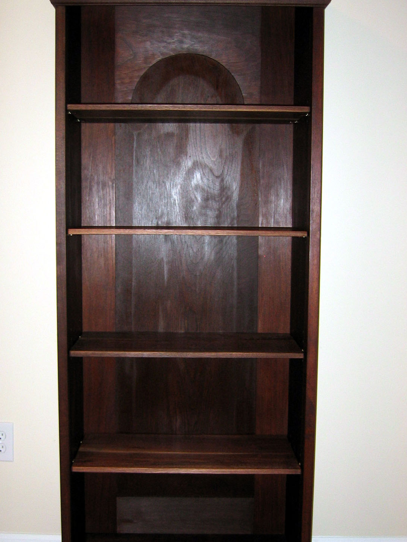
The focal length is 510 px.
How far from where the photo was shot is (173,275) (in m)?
1.54

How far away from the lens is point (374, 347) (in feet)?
5.32

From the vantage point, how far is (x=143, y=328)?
60.8 inches

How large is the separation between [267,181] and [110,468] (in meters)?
0.92

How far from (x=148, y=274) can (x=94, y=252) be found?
17 cm

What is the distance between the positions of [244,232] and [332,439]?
0.78m

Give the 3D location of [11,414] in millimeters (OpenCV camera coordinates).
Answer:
(-609, 454, 1583)

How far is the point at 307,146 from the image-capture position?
133 cm

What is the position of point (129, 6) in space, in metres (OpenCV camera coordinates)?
(-0.21, -0.75, 1.47)

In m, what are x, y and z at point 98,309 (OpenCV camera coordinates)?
(-0.32, 0.12, 1.53)

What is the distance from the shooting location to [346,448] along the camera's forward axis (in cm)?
163

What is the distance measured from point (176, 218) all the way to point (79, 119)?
392mm

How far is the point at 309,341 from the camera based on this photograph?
1322 mm

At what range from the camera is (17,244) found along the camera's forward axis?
5.08 feet

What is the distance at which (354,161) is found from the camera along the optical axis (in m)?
1.58

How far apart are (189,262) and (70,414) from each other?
0.55m

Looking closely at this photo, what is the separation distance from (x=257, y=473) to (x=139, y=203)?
2.70ft

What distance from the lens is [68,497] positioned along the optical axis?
1318mm
